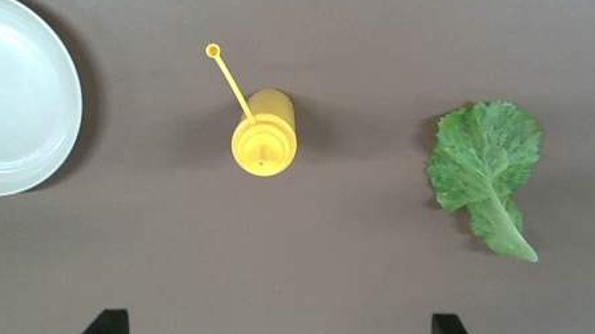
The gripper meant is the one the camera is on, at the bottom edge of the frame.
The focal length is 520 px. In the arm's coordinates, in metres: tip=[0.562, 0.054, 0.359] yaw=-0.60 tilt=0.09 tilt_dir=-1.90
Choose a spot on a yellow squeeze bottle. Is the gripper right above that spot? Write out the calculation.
Yellow squeeze bottle: pixel (261, 132)
Spot straight below the gripper: (294, 161)
Error right in the picture ≈ -0.022 m
Error up in the picture ≈ 0.022 m
Picture right, in the arm's axes = (cos(yaw), sin(yaw)) = (cos(-0.60), sin(-0.60)) = (0.825, -0.565)
Picture up, in the arm's axes = (-sin(yaw), cos(yaw)) = (0.565, 0.825)
Move = error right × picture right + error up × picture up = -0.022 × (0.825, -0.565) + 0.022 × (0.565, 0.825) = (-0.006, 0.031) m
Goal = tip + move = (0.562, 0.054) + (-0.006, 0.031) = (0.556, 0.085) m
Distance to move = √((-0.006)² + 0.031²) = 0.032 m
Lined up (within 0.02 m)? 0.032 ≥ 0.02, so no
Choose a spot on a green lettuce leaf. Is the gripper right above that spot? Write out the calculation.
Green lettuce leaf: pixel (485, 165)
Spot straight below the gripper: (294, 161)
Error right in the picture ≈ 0.186 m
Error up in the picture ≈ -0.039 m
Picture right, in the arm's axes = (cos(yaw), sin(yaw)) = (cos(-0.60), sin(-0.60)) = (0.825, -0.565)
Picture up, in the arm's axes = (-sin(yaw), cos(yaw)) = (0.565, 0.825)
Move = error right × picture right + error up × picture up = 0.186 × (0.825, -0.565) + (-0.039) × (0.565, 0.825) = (0.131, -0.137) m
Goal = tip + move = (0.562, 0.054) + (0.131, -0.137) = (0.693, -0.083) m
Distance to move = √(0.131² + (-0.137)²) = 0.190 m
Lined up (within 0.02 m)? 0.190 ≥ 0.02, so no
